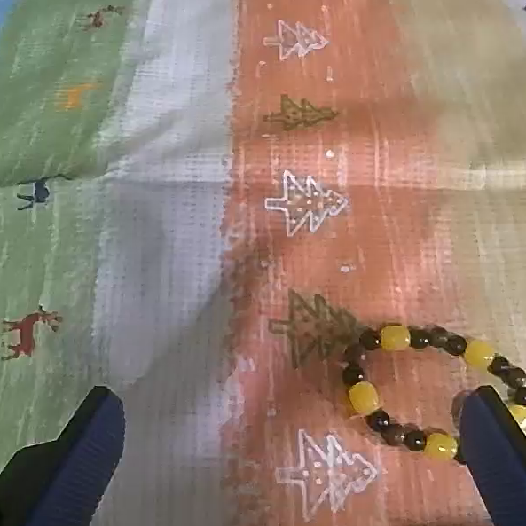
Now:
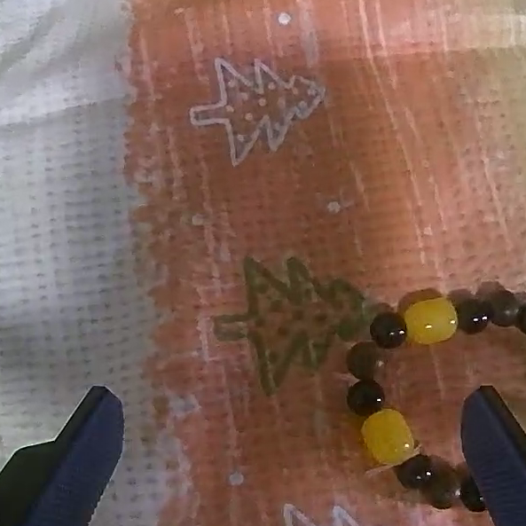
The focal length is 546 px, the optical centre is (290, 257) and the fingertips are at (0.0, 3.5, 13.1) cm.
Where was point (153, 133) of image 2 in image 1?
[241, 208]
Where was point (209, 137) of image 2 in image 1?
[275, 217]
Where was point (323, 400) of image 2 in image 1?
[327, 374]
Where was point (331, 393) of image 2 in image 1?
[332, 371]
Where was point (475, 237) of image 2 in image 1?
[426, 296]
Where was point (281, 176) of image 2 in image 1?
[316, 247]
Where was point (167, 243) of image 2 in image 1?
[243, 274]
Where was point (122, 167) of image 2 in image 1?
[220, 224]
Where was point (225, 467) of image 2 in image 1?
[265, 404]
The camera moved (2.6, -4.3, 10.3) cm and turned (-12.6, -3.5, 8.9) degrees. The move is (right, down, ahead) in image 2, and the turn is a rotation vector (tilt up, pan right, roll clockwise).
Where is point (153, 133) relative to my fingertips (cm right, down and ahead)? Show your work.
Match in image 1: (241, 208)
Lens distortion: small
Corrected for the turn = (241, 208) rotated by (12.6, 3.5, -8.9) degrees = (256, 89)
Disparity in x = 256 − 153 = 103 px
Pixels from centre = 256 − 290 = -34 px
Depth = (focal length × move right − pixels from centre × move ahead) ÷ disparity = (546 × 2.6 − (-34) × 10.3) ÷ 103 = (1419.6 − (-350.2)) ÷ 103 = 1769.8 ÷ 103 = 17.2 cm
Right of the camera ≈ -4.5 cm
Down from the camera ≈ -4.1 cm
Offset = (right, down, depth) − fingertips = (-4.5, -4.1, 17.2) − (0.0, 3.5, 13.1) = (-4.5, -7.6, 4.1) cm
Between the fingers? no
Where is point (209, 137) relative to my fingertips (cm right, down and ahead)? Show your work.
Match in image 1: (275, 217)
Lens distortion: small
Corrected for the turn = (275, 217) rotated by (12.6, 3.5, -8.9) degrees = (293, 93)
Disparity in x = 293 − 209 = 84 px
Pixels from centre = 293 − 290 = 3 px
Depth = (focal length × move right − pixels from centre × move ahead) ÷ disparity = (546 × 2.6 − 3 × 10.3) ÷ 84 = (1419.6 − 30.9) ÷ 84 = 1388.7 ÷ 84 = 16.5 cm
Right of the camera = (x − centre x) × depth ÷ focal length = (209 − 290) × 16.5 ÷ 546 = -2.4 cm
Down from the camera = (y − centre y) × depth ÷ focal length = (137 − 257) × 16.5 ÷ 546 = -3.6 cm
Offset = (right, down, depth) − fingertips = (-2.4, -3.6, 16.5) − (0.0, 3.5, 13.1) = (-2.4, -7.1, 3.4) cm
Between the fingers? no
